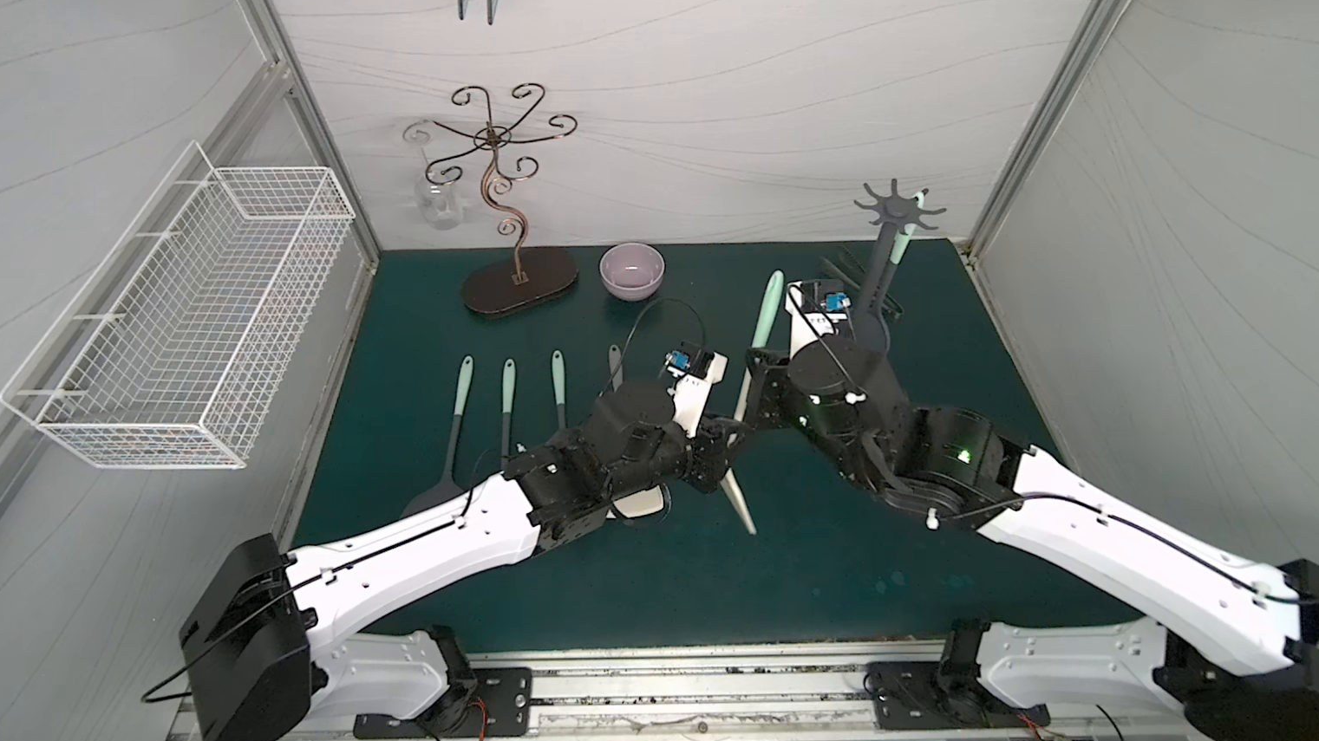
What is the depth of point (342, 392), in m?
1.028
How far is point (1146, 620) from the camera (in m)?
0.441
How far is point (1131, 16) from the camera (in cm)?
89.3
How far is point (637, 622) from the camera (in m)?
0.811
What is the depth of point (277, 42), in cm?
91.4
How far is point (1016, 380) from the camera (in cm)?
106.2
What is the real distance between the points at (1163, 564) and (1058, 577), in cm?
6.6
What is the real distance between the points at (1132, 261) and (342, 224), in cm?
105.3
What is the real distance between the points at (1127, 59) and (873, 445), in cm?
80.3
